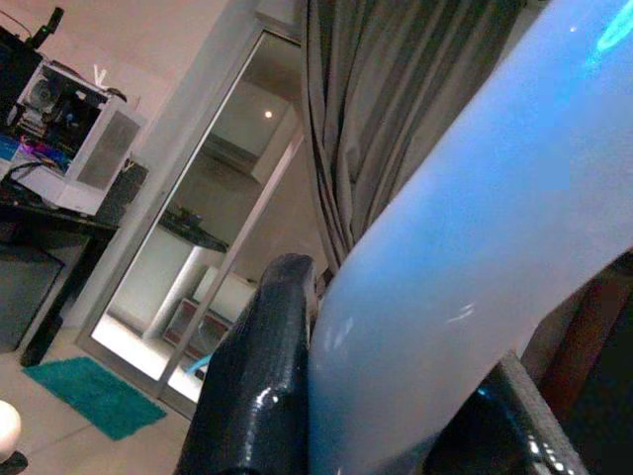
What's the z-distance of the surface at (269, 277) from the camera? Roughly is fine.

8 centimetres

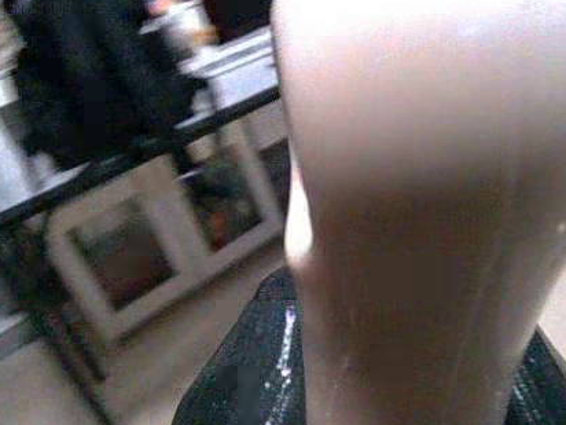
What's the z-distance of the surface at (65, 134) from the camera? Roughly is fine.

89 centimetres

